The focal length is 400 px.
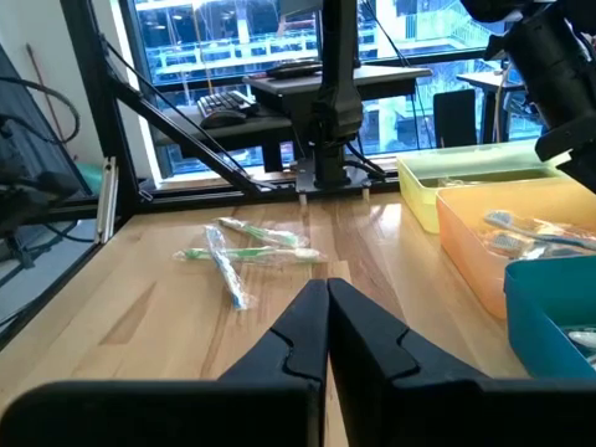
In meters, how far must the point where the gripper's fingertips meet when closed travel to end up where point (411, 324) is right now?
0.29

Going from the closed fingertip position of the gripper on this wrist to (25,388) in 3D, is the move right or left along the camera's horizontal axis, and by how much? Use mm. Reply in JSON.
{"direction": "left", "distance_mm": 247}

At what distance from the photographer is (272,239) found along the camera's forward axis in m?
0.57

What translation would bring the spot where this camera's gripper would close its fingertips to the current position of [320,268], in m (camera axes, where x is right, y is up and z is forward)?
(0.018, -0.036, 0.377)

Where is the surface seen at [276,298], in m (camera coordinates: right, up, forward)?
(-0.024, -0.081, 0.437)

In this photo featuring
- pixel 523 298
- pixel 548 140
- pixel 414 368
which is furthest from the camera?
pixel 548 140

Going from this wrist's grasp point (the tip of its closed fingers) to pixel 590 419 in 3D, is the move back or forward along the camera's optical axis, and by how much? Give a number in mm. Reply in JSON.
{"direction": "back", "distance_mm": 73}

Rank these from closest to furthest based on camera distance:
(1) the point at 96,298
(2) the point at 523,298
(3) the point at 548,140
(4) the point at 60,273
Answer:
(2) the point at 523,298
(3) the point at 548,140
(1) the point at 96,298
(4) the point at 60,273

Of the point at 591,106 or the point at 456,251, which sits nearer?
the point at 591,106

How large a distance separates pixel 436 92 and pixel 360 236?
3115 millimetres

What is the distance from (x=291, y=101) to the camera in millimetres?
1001

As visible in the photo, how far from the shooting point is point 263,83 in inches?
47.62

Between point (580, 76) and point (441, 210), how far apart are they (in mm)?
187

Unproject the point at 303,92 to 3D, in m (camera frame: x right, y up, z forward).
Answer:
(0.014, 0.327, 1.004)

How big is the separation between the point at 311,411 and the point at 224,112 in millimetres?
1109

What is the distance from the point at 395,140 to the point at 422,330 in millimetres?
3330

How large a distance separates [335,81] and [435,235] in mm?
270

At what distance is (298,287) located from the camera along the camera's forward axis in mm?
454

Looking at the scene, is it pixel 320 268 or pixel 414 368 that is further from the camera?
pixel 320 268

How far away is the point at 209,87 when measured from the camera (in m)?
3.43

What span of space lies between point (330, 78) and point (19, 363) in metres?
0.53

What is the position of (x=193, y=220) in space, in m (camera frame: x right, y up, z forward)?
(-0.173, 0.005, 0.661)

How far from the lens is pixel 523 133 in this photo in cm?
309.5

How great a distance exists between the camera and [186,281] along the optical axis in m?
0.49

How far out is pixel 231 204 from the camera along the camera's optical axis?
0.70m

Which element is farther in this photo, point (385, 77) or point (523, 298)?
point (385, 77)

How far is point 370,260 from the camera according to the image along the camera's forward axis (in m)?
0.49
